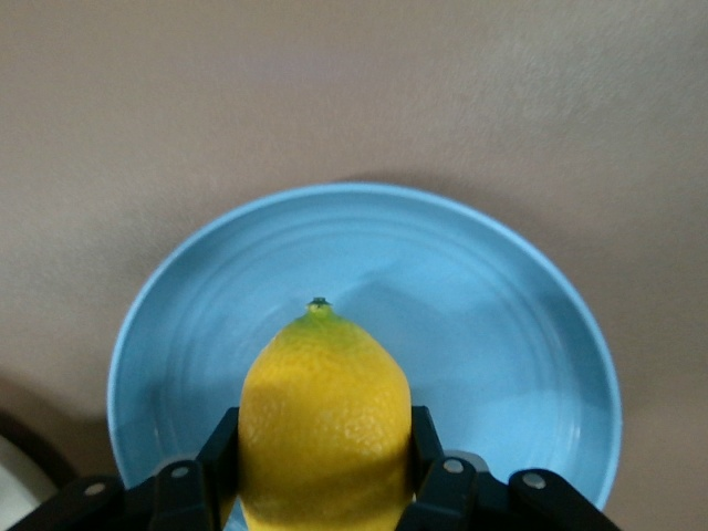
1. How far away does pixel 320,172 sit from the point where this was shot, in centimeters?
The distance between the lens and pixel 320,172 is 16.6 centimeters.
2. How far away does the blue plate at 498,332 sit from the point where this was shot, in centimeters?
The distance between the lens and the blue plate at 498,332 is 16.3 centimeters.
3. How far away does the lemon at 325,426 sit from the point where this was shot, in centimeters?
The distance between the lens and the lemon at 325,426 is 12.0 centimeters.
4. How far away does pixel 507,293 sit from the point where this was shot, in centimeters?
The distance between the lens and pixel 507,293 is 15.5 centimeters.
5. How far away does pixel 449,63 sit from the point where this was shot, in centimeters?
The distance between the lens and pixel 449,63 is 15.3 centimeters.
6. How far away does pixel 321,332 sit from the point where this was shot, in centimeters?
The distance between the lens and pixel 321,332 is 13.9 centimeters.
